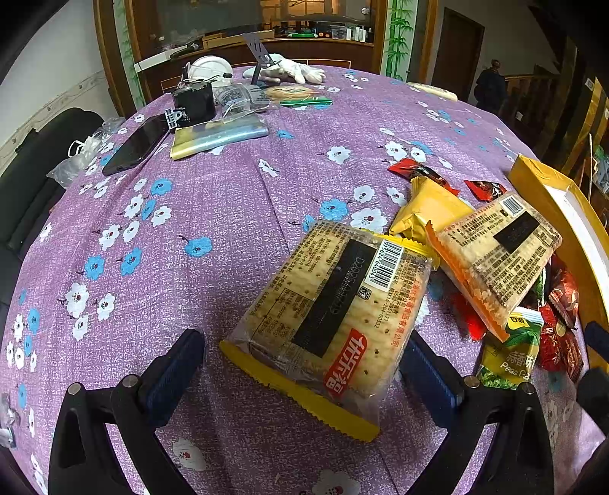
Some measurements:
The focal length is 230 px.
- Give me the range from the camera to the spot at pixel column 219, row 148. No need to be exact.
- ~8 inches
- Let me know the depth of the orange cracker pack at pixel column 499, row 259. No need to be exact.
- ~3 inches
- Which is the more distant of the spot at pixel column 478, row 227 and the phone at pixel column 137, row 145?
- The phone at pixel column 137, row 145
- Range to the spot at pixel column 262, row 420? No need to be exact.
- ~3 inches
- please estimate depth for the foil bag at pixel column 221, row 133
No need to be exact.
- ~8 inches
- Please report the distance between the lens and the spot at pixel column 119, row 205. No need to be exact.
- ~7 inches
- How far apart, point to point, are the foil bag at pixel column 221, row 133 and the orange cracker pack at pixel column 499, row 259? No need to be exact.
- ~10 inches
